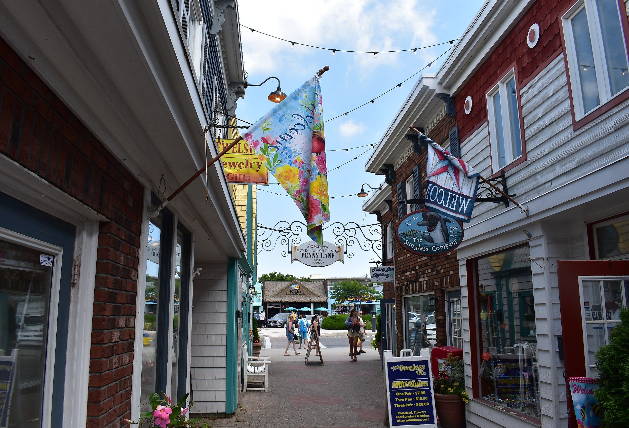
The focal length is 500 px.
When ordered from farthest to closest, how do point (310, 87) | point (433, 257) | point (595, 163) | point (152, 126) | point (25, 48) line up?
point (433, 257) > point (595, 163) > point (310, 87) > point (152, 126) > point (25, 48)

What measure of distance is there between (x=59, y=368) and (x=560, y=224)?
5.26 meters

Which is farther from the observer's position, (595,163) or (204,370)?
(204,370)

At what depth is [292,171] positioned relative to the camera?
3.84 metres

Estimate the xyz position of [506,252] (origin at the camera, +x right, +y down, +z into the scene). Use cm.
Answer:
(266, 53, 690)

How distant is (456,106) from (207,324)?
590 cm

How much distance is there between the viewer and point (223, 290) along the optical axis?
9.22 metres

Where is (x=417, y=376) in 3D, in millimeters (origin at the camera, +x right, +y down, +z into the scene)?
(1462, 2297, 7086)

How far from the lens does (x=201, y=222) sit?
596 cm

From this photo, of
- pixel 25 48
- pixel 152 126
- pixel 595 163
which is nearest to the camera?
pixel 25 48

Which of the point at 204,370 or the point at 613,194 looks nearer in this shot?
the point at 613,194

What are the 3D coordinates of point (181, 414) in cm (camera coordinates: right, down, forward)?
(-103, 155, 387)

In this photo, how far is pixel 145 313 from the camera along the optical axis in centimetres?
398

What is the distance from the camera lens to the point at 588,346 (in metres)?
4.69

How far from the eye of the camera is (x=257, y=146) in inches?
147

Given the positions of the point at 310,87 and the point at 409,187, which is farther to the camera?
the point at 409,187

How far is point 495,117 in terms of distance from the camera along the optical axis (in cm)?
727

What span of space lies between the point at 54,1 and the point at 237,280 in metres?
8.05

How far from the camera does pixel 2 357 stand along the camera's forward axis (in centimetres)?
211

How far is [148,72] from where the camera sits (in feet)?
7.68

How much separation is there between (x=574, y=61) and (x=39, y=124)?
17.2 ft

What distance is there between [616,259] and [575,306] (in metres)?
0.73

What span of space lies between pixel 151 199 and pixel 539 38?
4.93 metres
